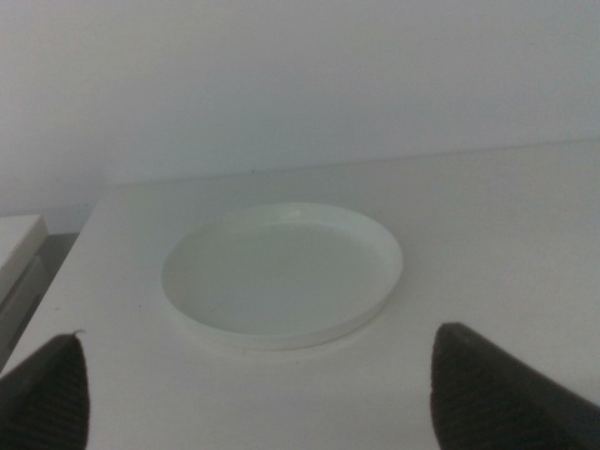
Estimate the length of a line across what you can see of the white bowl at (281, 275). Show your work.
Physical size: about 18.0 cm
Edges: (161, 276), (399, 276)
Apparent size = 399 - 161 = 238 px
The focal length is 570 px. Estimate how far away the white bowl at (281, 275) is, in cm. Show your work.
Depth = focal length * physical size / apparent size = 570 * 18.0 / 238 = 43.1 cm
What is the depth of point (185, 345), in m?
0.390
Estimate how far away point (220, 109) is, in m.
0.593
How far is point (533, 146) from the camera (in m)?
0.598
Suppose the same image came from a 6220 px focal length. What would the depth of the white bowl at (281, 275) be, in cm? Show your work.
Depth = focal length * physical size / apparent size = 6220 * 18.0 / 238 = 470.4 cm
